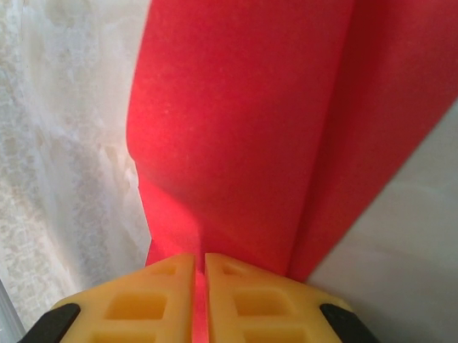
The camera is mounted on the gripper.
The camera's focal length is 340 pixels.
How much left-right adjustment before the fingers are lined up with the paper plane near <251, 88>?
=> right by 11 millimetres
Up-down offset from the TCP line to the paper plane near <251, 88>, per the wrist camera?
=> up by 51 millimetres
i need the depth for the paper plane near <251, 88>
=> 75 millimetres
